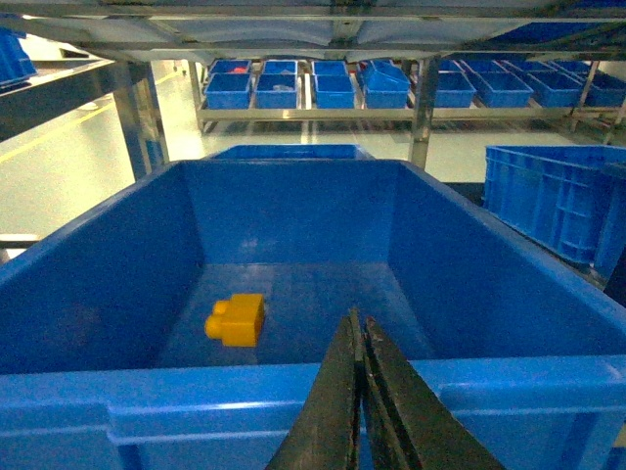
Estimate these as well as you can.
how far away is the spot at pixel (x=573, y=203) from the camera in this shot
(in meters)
0.668
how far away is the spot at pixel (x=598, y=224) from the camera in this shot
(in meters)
0.632
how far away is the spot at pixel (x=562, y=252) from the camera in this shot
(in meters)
0.700
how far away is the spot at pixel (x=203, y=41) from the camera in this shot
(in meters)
0.640
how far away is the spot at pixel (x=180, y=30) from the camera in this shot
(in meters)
0.546
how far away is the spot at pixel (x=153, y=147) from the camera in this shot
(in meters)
0.970
